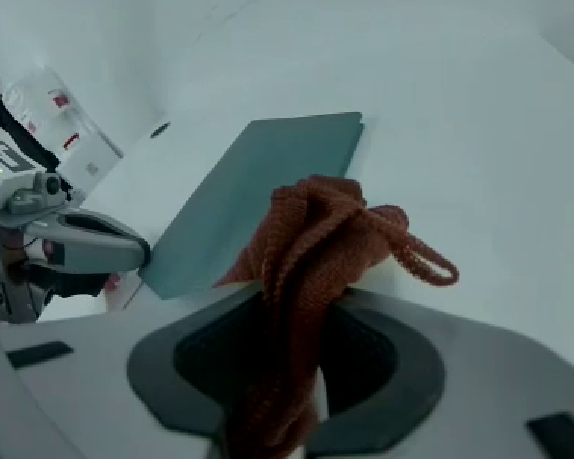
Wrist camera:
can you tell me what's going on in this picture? a gripper with dark fingertips is holding a bunched-up reddish-brown cloth above a white table, with a flat grey-green rectangular object lying behind it and part of another robot arm on the left.
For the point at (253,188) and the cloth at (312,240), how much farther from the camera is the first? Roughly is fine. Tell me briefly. Close to 99 millimetres.
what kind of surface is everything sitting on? it's a plain, smooth white tabletop.
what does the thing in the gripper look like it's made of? it looks like a soft, textured woven or knitted fabric.
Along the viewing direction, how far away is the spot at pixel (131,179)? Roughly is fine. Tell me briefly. Looks like 404 millimetres.
